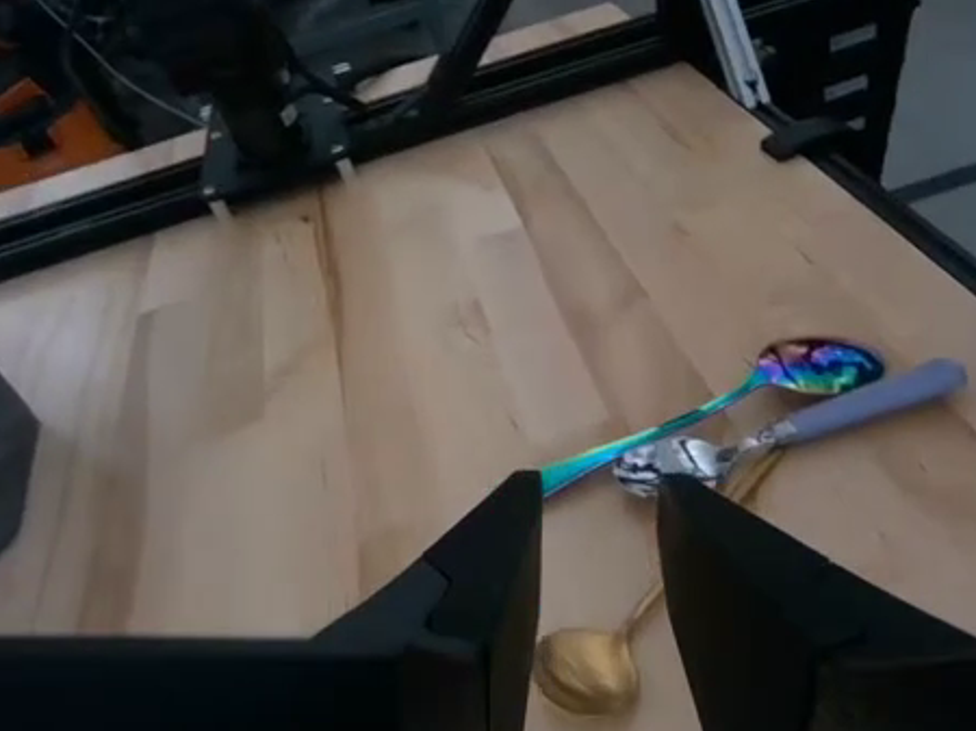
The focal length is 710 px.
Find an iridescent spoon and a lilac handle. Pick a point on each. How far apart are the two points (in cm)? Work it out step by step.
Iridescent spoon: pixel (814, 365), depth ≈ 33.4 cm
Lilac handle: pixel (935, 380), depth ≈ 31.6 cm
Difference in the image plane ≈ 4.9 cm
Depth difference = 33.4 − 31.6 = 1.8 cm
Total distance = √(difference in the image plane² + depth difference²) = √(4.9² + 1.8²) = 5.2 cm
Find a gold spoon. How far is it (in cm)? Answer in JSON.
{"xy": [582, 658], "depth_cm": 25.7}
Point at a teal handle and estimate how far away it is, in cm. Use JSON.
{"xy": [564, 471], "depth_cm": 32.3}
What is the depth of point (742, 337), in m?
0.38
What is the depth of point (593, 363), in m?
0.38
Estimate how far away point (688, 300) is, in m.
0.40
